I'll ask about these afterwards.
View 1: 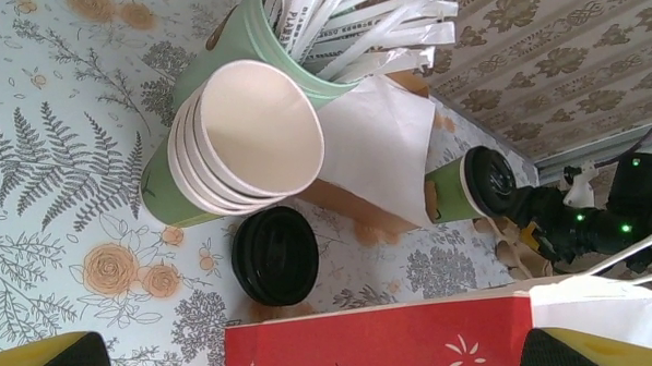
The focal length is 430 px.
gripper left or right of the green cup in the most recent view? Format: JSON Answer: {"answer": "left"}
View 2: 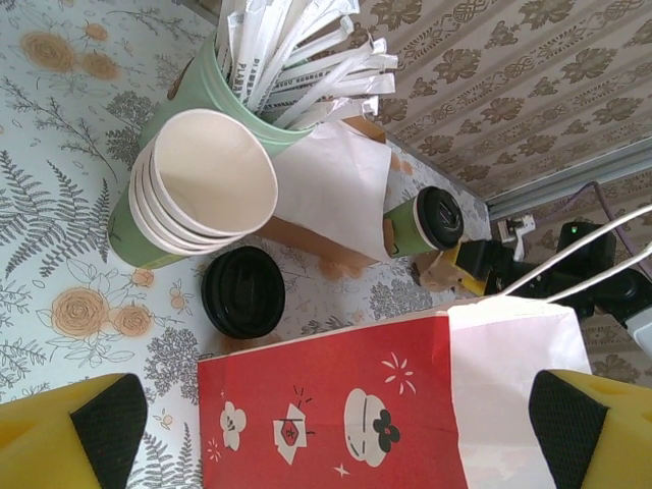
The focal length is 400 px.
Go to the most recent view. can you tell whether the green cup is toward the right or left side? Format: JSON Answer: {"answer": "right"}
